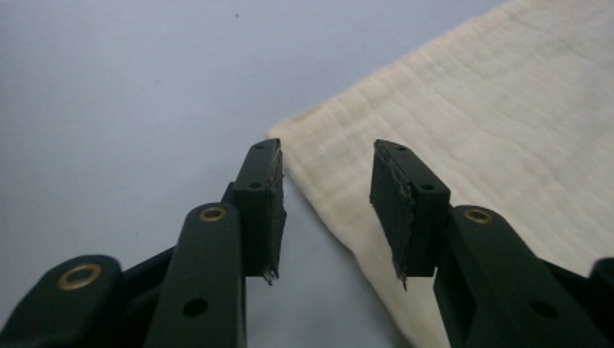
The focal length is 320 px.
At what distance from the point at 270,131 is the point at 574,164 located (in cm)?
13.4

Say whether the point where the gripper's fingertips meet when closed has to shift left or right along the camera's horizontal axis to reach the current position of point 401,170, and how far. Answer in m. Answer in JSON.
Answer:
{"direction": "right", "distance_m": 0.021}

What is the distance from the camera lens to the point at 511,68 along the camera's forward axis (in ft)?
0.53

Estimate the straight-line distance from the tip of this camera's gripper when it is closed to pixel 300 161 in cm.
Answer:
2.9

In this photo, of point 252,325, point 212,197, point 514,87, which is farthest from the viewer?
point 514,87

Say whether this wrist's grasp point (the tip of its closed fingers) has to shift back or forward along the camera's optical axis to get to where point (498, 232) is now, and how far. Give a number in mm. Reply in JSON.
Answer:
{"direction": "back", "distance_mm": 41}

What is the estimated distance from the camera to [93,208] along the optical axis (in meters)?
0.12

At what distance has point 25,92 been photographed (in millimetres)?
150

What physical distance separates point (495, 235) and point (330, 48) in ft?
0.43

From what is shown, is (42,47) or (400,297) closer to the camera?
(400,297)

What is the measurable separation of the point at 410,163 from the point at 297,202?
5.2cm

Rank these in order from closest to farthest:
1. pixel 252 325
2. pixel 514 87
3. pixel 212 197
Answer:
pixel 252 325, pixel 212 197, pixel 514 87

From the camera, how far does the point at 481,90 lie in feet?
0.51

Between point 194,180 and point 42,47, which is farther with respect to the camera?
point 42,47

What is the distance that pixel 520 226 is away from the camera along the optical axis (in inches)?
4.84

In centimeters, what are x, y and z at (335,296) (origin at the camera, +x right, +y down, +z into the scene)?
(1.0, 4.3, 11.0)

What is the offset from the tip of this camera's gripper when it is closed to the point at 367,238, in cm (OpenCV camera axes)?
(1.8, 2.9, 1.2)

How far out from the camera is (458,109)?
0.489ft

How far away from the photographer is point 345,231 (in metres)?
0.12

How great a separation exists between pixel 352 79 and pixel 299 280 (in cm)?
10.0

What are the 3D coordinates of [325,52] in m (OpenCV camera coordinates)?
(0.009, -0.064, 0.166)

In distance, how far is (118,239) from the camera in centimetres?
11.8

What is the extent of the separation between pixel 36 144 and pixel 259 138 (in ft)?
0.32

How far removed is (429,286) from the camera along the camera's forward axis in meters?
0.11

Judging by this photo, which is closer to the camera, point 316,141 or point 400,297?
point 400,297

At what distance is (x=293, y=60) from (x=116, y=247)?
11.7 centimetres

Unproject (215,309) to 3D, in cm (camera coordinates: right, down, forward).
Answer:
(-1.4, 2.1, 4.9)
